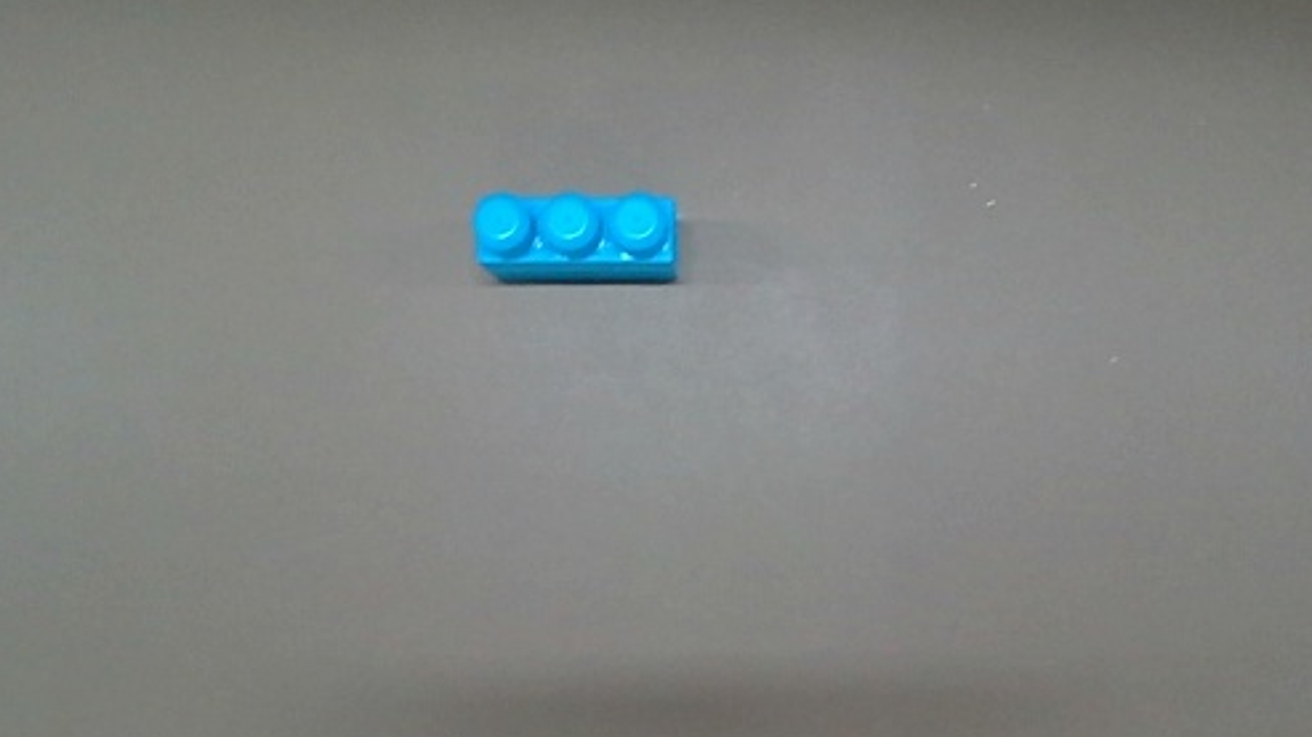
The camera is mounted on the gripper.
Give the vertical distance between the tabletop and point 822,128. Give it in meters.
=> 0.000m
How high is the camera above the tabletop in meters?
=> 0.530m
